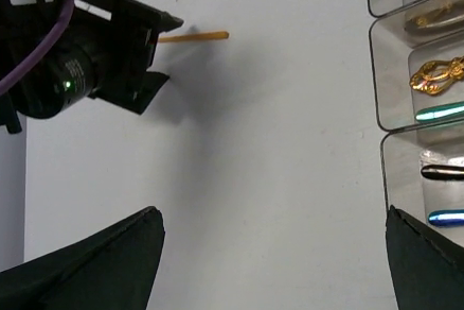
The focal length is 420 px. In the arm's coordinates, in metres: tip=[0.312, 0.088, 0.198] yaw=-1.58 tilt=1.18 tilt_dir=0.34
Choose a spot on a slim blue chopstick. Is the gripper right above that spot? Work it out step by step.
Slim blue chopstick: pixel (445, 217)
Going straight down, the gripper lands at: (452, 228)
Gap right in the image ~ -0.003 m
Gap up in the image ~ 0.008 m
Image right, in the arm's axes = (cos(yaw), sin(yaw)) = (cos(-1.58), sin(-1.58)) = (-0.009, -1.000)
Image up, in the arm's axes = (-sin(yaw), cos(yaw)) = (1.000, -0.009)
Move = gap right * image right + gap up * image up = -0.003 * (-0.009, -1.000) + 0.008 * (1.000, -0.009) = (0.008, 0.003) m
New position = tip + move = (0.312, 0.088) + (0.008, 0.003) = (0.320, 0.091) m
Length of the move = sqrt(0.008**2 + 0.003**2) = 0.009 m
Lined up (within 0.02 m)? 0.009 < 0.02, so yes
